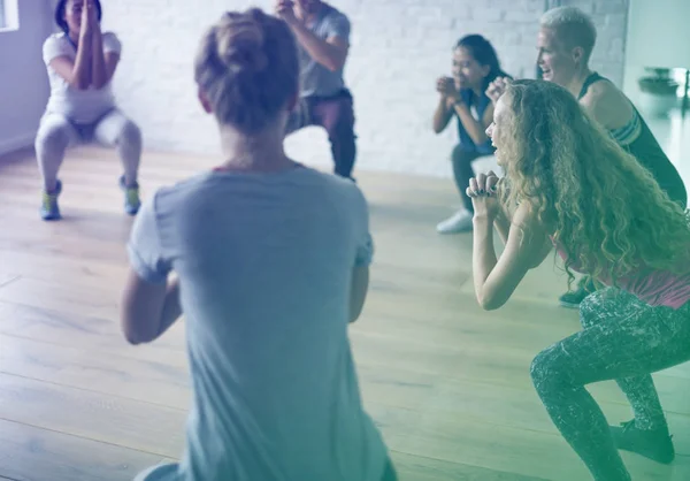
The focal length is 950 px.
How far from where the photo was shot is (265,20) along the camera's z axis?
3.83 feet

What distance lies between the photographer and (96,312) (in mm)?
3217

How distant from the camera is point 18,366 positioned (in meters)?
2.79

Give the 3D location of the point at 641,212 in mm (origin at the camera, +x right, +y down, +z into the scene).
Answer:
(591, -56, 1891)

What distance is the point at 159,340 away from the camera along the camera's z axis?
303cm

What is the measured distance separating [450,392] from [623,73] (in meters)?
2.58

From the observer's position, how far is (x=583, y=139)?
1.86 meters

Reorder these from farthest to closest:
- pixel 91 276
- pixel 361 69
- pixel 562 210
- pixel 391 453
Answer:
pixel 361 69
pixel 91 276
pixel 391 453
pixel 562 210

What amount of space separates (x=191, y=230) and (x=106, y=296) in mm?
2358

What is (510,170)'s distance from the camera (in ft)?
6.18

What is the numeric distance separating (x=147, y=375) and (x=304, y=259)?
173cm

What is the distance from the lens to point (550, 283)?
139 inches

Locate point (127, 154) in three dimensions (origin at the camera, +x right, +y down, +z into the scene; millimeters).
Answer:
(-987, -388, 4289)

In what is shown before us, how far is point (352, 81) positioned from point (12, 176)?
1870mm

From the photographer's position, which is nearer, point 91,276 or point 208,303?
point 208,303

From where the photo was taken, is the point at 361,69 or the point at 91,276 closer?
the point at 91,276

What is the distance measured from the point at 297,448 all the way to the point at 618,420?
5.06 ft

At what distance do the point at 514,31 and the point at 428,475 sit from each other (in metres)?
3.09

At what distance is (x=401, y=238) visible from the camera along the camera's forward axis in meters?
4.05

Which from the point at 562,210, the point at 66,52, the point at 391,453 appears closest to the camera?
the point at 562,210

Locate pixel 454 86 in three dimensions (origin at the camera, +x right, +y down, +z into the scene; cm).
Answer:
(46, -64, 395)

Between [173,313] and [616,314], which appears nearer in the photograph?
[173,313]

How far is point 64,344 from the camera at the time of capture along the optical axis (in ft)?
9.66
